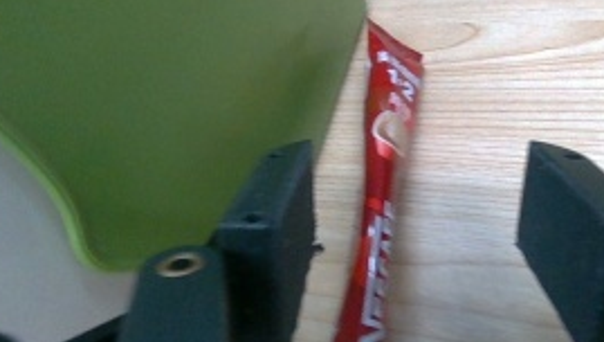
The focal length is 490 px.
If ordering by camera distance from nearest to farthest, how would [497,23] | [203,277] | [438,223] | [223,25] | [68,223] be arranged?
[203,277], [68,223], [223,25], [438,223], [497,23]

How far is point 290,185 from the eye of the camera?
84 millimetres

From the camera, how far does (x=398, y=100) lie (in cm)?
15.4

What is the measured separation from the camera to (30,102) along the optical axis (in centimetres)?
8.3

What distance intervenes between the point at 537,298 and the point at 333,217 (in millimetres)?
67

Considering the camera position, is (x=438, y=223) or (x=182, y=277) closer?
(x=182, y=277)

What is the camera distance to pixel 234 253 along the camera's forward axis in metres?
0.073

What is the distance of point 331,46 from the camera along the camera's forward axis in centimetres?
17.7

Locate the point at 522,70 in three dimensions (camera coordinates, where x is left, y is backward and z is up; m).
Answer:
(-0.079, -0.165, 0.036)

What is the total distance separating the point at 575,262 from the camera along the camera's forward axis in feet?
0.240

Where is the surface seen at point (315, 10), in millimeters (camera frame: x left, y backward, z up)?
(-5, -164, 54)

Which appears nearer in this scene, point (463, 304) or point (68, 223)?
point (68, 223)

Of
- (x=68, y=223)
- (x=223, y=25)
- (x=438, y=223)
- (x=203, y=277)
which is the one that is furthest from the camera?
(x=438, y=223)

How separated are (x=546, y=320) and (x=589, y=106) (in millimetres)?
73

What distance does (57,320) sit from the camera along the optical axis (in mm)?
86

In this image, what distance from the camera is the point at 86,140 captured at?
9.2cm

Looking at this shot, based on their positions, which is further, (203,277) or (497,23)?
(497,23)

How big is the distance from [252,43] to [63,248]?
69 millimetres

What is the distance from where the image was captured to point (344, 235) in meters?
0.155

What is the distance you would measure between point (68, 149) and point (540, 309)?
0.375 feet

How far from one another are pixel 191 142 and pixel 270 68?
39 millimetres

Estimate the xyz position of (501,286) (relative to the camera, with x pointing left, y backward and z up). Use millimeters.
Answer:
(-55, -129, -32)

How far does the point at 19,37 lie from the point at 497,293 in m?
0.121
